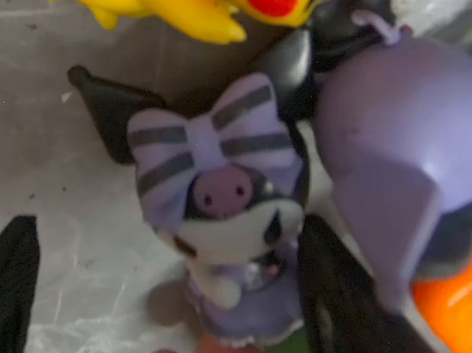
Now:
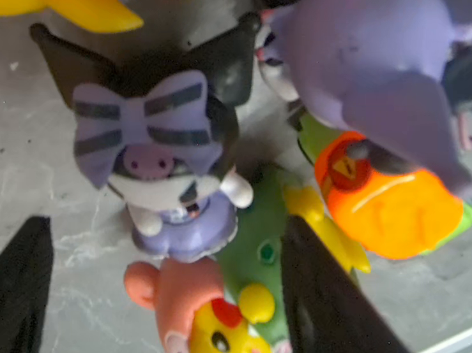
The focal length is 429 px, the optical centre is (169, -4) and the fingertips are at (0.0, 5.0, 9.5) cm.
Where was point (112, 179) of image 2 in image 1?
[180, 222]
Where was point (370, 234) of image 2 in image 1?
[470, 339]
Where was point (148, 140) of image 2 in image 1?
[222, 161]
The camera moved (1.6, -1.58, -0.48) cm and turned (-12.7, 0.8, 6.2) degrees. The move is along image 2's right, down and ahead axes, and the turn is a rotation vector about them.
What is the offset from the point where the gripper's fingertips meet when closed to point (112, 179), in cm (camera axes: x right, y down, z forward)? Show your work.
In image 1: (180, 222)
Lens distortion: small
Without the rotation = (180, 222) rotated by (12.7, -0.8, -6.2) degrees = (191, 110)
Disparity in x = 191 − 112 = 79 px
Pixels from centre = 191 − 169 = 22 px
Depth = (focal length × move right − pixels from centre × move ahead) / disparity = (429 × 1.6 − 22 × (-0.48)) / 79 = (686.4 − (-10.56)) / 79 = 696.96 / 79 = 8.8 cm
Right of the camera ≈ -1.2 cm
Down from the camera ≈ 3.5 cm
Offset = (right, down, depth) − fingertips = (-1.2, 3.5, 8.8) − (0.0, 5.0, 9.5) = (-1.2, -1.5, -0.7) cm
Between the fingers? maybe
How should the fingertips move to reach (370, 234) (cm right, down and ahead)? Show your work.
In image 1: (470, 339)
Lens distortion: small
Without the rotation = (470, 339) rotated by (12.7, -0.8, -6.2) degrees = (450, 175)
Disparity in x = 450 − 370 = 80 px
Pixels from centre = 450 − 169 = 281 px
Depth = (focal length × move right − pixels from centre × move ahead) / disparity = (429 × 1.6 − 281 × (-0.48)) / 80 = (686.4 − (-134.88)) / 80 = 821.28 / 80 = 10.3 cm
Right of the camera ≈ 4.8 cm
Down from the camera ≈ 5.4 cm
Offset = (right, down, depth) − fingertips = (4.8, 5.4, 10.3) − (0.0, 5.0, 9.5) = (4.8, 0.4, 0.8) cm
Between the fingers? maybe
